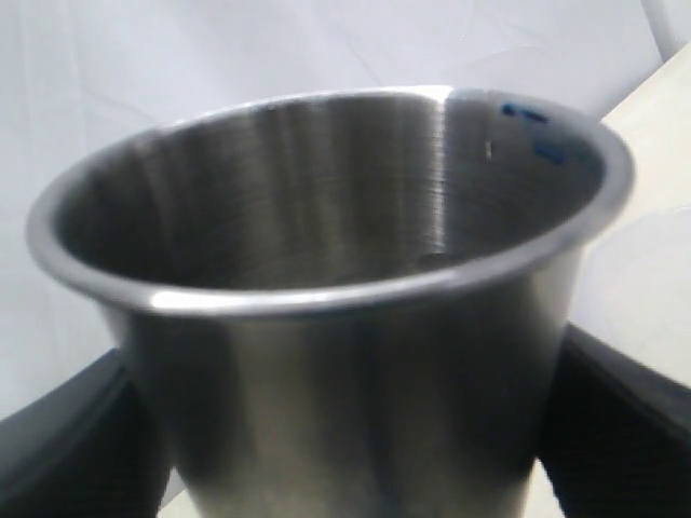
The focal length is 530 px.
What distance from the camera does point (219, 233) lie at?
13.2 centimetres

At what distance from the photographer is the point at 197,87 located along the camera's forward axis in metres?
0.418

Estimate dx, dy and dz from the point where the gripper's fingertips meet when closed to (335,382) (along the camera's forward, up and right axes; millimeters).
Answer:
(-57, 15, -3)

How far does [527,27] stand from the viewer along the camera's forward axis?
0.584m

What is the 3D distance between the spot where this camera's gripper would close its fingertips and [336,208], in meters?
0.045

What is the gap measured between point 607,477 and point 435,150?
7.6cm

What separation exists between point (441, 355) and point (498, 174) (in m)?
0.064

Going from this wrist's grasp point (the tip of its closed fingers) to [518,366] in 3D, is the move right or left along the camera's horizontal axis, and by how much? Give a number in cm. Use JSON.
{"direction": "right", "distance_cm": 2.3}

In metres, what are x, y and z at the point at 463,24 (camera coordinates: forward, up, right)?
(0.543, 0.214, 0.122)

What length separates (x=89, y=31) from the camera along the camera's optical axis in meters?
0.376

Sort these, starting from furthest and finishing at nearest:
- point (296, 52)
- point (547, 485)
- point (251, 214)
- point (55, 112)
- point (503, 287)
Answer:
1. point (296, 52)
2. point (55, 112)
3. point (547, 485)
4. point (251, 214)
5. point (503, 287)

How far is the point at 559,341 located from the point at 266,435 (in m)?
0.055

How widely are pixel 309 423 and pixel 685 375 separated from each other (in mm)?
317

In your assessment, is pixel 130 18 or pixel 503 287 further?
pixel 130 18

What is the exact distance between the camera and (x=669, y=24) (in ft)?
2.298

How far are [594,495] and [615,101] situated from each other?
0.687 m

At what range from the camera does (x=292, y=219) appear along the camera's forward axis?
0.141 meters

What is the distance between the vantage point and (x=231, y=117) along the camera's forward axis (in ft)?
0.421

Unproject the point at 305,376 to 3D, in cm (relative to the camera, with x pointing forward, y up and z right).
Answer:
(6.2, -1.6, -0.4)

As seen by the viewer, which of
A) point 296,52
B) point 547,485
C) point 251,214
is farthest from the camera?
point 296,52

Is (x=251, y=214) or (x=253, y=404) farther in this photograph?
(x=251, y=214)

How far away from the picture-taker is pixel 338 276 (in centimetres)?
15.0

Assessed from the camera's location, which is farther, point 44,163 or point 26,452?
point 44,163

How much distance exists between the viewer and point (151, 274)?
11.5 cm

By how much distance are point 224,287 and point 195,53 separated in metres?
0.331

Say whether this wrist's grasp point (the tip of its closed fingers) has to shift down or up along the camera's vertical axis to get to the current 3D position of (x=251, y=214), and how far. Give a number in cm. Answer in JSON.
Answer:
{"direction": "up", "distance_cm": 3.7}

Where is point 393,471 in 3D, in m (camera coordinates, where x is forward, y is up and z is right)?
(0.073, -0.032, 0.007)
